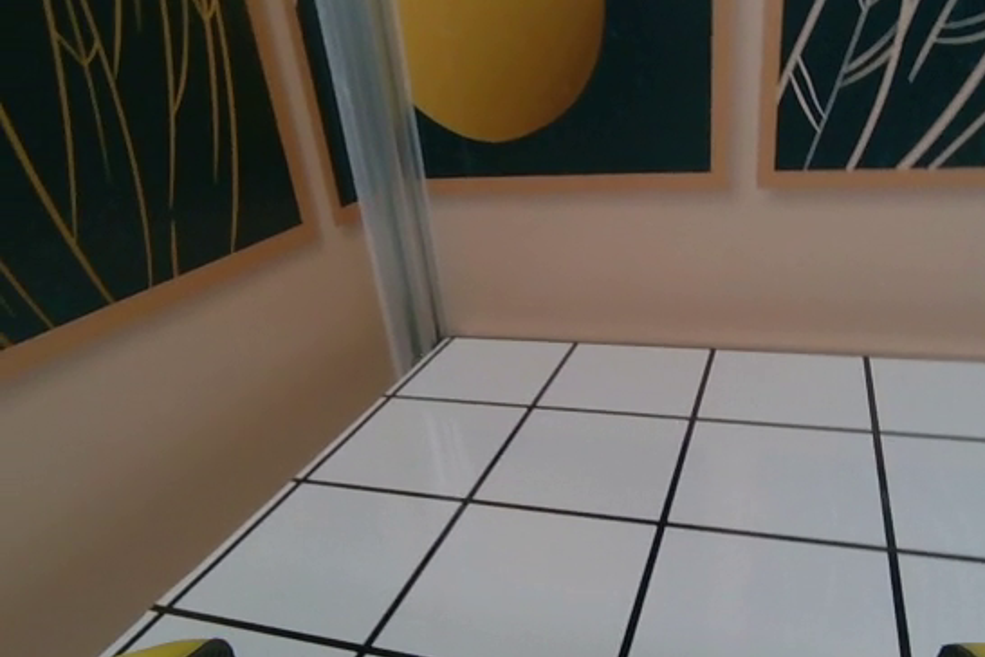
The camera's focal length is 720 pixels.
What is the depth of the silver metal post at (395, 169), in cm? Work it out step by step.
Real span ≈ 5.1 cm
Opposite edges: (353, 178), (421, 164)
Span in pixels = √((421 - 353)² + (178 - 164)²) = 69 px
Distance from the camera = focal length × real span / span in pixels = 720 × 5.1 / 69 = 53.2 cm
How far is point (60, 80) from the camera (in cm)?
30.6
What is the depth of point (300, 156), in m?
0.46
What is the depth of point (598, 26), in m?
0.45
